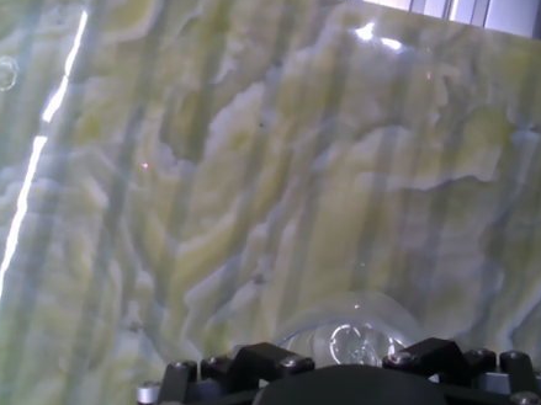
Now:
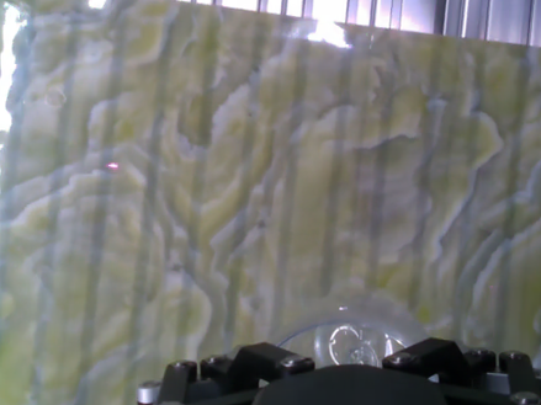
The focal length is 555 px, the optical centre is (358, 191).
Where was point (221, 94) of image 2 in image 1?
[225, 92]
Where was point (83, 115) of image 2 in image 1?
[36, 102]
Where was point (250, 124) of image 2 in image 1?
[261, 139]
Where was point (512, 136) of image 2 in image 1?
out of view
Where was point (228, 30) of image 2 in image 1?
[246, 6]
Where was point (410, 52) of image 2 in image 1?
[497, 60]
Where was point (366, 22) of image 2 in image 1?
[438, 14]
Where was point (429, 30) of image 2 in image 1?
[526, 33]
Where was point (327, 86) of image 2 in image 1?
[373, 97]
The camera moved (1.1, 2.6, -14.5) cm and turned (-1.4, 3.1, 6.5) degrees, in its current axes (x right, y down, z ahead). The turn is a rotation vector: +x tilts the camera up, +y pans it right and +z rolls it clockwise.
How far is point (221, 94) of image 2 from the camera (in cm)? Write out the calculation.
Same point in image 1: (225, 92)
Lens distortion: small
Without the rotation = (225, 92) rotated by (1.4, -3.1, -6.5) degrees = (181, 94)
Parallax in x = 181 - 221 = -40 px
Pixels from centre = 181 - 358 = -177 px
Depth = (focal length * move right - pixels from centre * move ahead) / parallax = (555 * 1.1 - (-177) * (-14.5)) / (-40) = (610.5 - 2566.5) / (-40) = -1956 / (-40) = 48.9 cm
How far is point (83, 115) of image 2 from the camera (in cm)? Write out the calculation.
Same point in image 1: (36, 102)
Lens distortion: small
Without the rotation = (36, 102) rotated by (1.4, -3.1, -6.5) degrees = (-16, 125)
Parallax in x = -16 - 83 = -99 px
Pixels from centre = -16 - 358 = -374 px
Depth = (focal length * move right - pixels from centre * move ahead) / parallax = (555 * 1.1 - (-374) * (-14.5)) / (-99) = (610.5 - 5423) / (-99) = -4812.5 / (-99) = 48.6 cm
